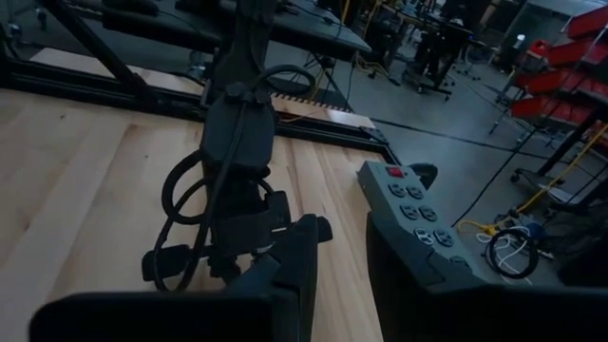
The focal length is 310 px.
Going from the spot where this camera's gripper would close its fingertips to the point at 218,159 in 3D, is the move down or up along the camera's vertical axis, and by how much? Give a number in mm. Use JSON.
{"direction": "up", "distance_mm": 29}

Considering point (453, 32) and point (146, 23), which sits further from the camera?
point (453, 32)

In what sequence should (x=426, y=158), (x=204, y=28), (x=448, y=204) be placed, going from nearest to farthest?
(x=204, y=28) → (x=448, y=204) → (x=426, y=158)

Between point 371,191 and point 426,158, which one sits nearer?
point 371,191

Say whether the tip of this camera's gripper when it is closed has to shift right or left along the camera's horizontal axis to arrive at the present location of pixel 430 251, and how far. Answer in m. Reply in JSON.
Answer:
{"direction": "right", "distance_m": 0.019}

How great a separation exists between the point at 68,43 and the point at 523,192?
12.736 feet

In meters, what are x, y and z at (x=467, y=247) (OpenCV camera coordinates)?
(1.012, 0.473, 1.921)

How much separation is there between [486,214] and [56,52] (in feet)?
8.52

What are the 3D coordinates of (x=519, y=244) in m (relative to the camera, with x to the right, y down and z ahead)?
(1.396, 0.476, 2.003)

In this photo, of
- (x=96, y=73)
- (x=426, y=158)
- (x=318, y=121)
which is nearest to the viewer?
(x=96, y=73)

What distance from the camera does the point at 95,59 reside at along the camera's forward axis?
2.031 ft

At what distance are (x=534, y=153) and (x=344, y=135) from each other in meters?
3.95

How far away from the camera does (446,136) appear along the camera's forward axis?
331.5 centimetres

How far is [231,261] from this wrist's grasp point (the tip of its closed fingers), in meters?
0.21

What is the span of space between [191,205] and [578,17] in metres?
4.33

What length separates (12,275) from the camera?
28.5 centimetres

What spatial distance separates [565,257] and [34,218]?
109.17 inches

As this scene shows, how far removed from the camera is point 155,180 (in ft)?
1.42

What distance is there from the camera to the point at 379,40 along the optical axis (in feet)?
13.91

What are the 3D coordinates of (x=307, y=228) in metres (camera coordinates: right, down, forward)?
(0.000, 0.016, 0.088)

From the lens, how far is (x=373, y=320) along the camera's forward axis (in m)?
0.37

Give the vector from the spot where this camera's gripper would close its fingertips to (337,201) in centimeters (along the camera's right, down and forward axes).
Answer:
(4.3, 3.2, 42.0)

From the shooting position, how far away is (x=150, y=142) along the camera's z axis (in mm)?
489

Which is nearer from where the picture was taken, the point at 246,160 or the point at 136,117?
the point at 246,160

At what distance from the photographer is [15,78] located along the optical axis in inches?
18.89

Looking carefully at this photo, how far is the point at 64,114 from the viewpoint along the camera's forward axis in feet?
1.56

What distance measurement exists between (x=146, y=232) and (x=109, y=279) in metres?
0.07
